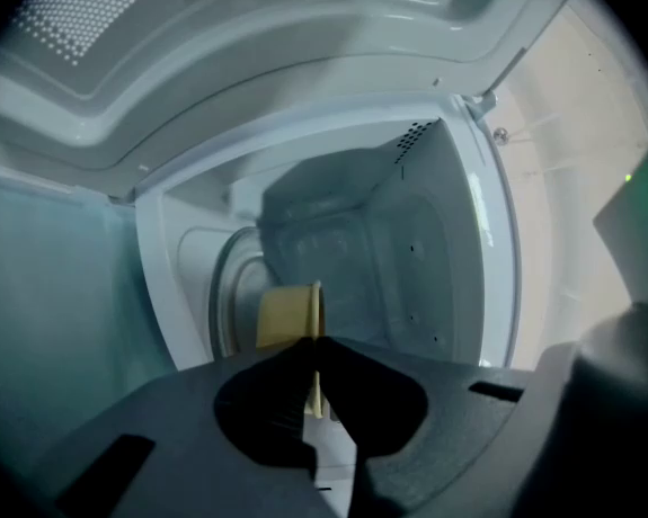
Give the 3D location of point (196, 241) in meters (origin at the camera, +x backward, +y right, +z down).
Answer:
(-0.104, -0.091, -0.012)

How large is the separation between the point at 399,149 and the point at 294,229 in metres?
0.247

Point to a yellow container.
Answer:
(289, 316)

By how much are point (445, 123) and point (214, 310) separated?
19.2cm

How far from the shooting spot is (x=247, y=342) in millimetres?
144

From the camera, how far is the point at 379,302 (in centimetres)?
32.5

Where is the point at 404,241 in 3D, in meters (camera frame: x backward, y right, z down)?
(-0.215, 0.106, -0.023)

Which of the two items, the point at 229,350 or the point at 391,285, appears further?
the point at 391,285

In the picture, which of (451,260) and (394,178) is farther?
(394,178)

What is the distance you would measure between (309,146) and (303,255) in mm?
254

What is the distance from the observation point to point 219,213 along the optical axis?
135mm

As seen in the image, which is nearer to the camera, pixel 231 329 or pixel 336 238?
pixel 231 329

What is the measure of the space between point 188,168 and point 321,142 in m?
0.077

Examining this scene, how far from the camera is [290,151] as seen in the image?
8.5 centimetres

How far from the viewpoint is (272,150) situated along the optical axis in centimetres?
7.9

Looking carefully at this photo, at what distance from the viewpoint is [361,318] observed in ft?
1.086

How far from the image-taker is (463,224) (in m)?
0.085

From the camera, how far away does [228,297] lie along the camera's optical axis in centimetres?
13.0
